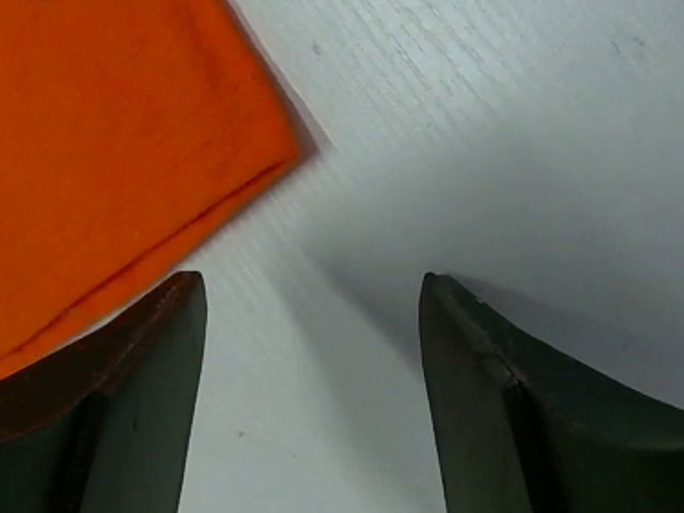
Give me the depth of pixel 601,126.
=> 12.1cm
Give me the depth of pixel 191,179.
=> 16.8cm
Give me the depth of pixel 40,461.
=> 6.6cm
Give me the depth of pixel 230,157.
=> 16.0cm
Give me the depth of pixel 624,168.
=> 12.2cm
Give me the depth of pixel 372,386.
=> 16.9cm
